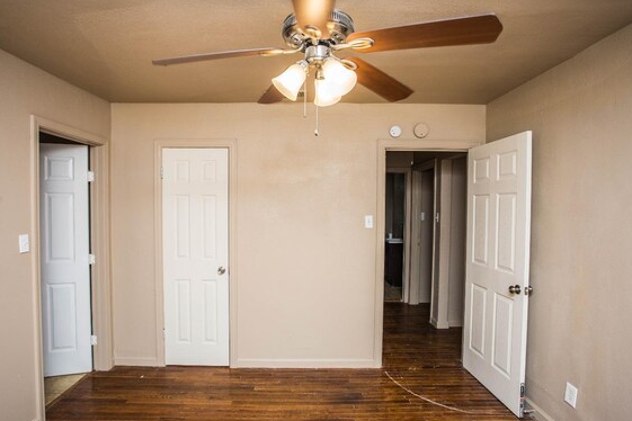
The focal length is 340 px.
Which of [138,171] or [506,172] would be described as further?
[138,171]

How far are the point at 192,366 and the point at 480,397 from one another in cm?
248

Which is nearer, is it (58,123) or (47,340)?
(58,123)

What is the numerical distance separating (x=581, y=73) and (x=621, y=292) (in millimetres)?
1291

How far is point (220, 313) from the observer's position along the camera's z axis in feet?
10.1

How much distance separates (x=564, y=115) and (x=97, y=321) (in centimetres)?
397

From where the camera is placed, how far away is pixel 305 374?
9.76 feet

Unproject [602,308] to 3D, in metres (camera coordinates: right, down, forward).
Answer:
(1.60, 0.55, 1.94)

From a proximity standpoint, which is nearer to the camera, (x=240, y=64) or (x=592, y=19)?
(x=592, y=19)

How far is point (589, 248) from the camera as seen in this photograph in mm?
2038

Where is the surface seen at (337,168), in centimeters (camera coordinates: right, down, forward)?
(19, -38, 311)

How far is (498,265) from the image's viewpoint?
2.63 meters

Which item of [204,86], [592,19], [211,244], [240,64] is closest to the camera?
[592,19]

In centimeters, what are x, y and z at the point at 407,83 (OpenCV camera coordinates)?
(69, -96, 261)

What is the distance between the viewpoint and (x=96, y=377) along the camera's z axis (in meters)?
2.86

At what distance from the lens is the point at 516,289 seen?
2.39 metres

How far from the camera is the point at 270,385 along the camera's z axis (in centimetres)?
277

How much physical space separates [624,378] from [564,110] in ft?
5.19

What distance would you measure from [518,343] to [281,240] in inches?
78.4

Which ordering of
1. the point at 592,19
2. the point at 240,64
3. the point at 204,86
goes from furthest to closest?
1. the point at 204,86
2. the point at 240,64
3. the point at 592,19

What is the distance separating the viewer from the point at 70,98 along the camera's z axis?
2527mm

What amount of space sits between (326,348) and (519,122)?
8.16 ft

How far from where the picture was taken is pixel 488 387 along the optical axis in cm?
274
